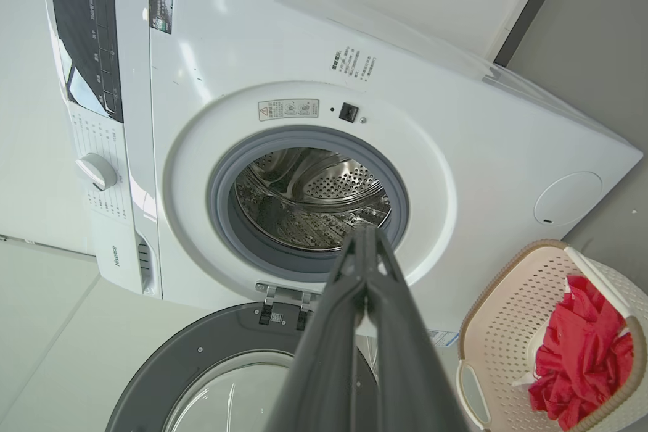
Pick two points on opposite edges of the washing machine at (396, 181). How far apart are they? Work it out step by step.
True span ~ 88.9 cm
Endpoints: (92, 224), (635, 148)
Apparent span = sqrt((635 - 92)**2 + (224 - 148)**2) = 548 px
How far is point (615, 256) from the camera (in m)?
0.493
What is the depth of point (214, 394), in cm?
50.4
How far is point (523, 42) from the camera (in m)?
0.861
